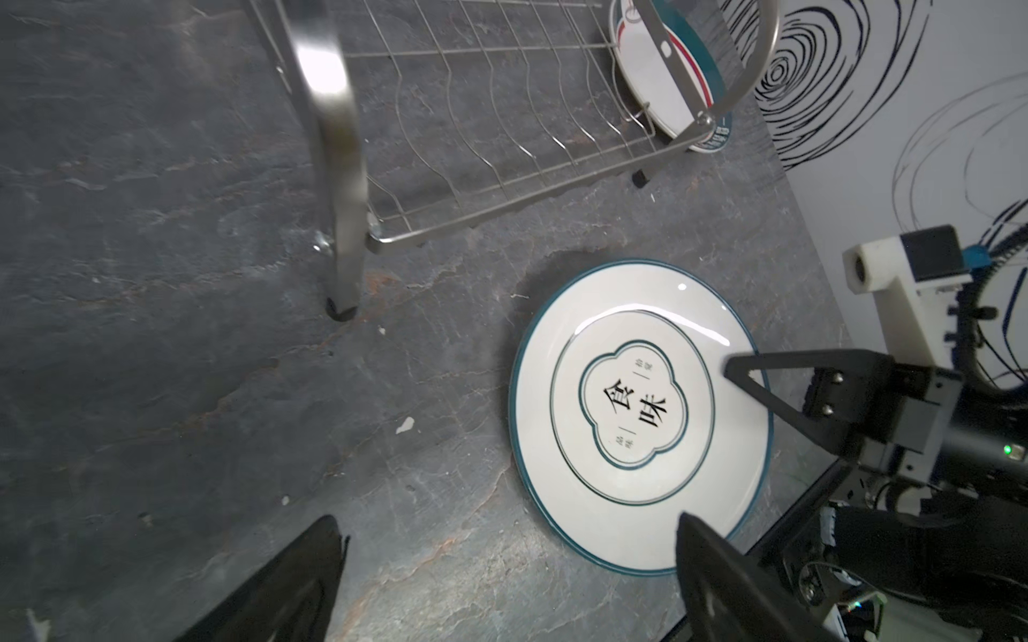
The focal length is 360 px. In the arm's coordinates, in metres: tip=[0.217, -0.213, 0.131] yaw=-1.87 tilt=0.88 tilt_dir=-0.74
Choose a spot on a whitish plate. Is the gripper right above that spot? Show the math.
Whitish plate: pixel (640, 437)
Going straight down, the gripper lands at: (403, 488)
Offset right in the image ≈ 0.174 m
Offset up in the image ≈ 0.025 m
Image right, in the arm's axes = (cos(yaw), sin(yaw)) = (cos(-1.87), sin(-1.87)) = (-0.295, -0.956)
Image up, in the arm's axes = (-sin(yaw), cos(yaw)) = (0.956, -0.295)
Move = offset right × image right + offset up × image up = 0.174 × (-0.295, -0.956) + 0.025 × (0.956, -0.295) = (-0.027, -0.174) m
Target = tip + move = (0.217, -0.213) + (-0.027, -0.174) = (0.190, -0.387) m
Distance to move = √((-0.027)² + (-0.174)²) = 0.176 m
Lined up (within 0.02 m)? 0.176 ≥ 0.02, so no
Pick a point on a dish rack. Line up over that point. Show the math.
Dish rack: pixel (483, 92)
Going straight down, the gripper lands at: (403, 488)
Offset right in the image ≈ 0.040 m
Offset up in the image ≈ 0.283 m
Image right, in the arm's axes = (cos(yaw), sin(yaw)) = (cos(-1.87), sin(-1.87)) = (-0.295, -0.956)
Image up, in the arm's axes = (-sin(yaw), cos(yaw)) = (0.956, -0.295)
Move = offset right × image right + offset up × image up = 0.040 × (-0.295, -0.956) + 0.283 × (0.956, -0.295) = (0.259, -0.122) m
Target = tip + move = (0.217, -0.213) + (0.259, -0.122) = (0.476, -0.335) m
Distance to move = √(0.259² + (-0.122)²) = 0.286 m
Lined up already (within 0.02 m)? 0.286 ≥ 0.02, so no
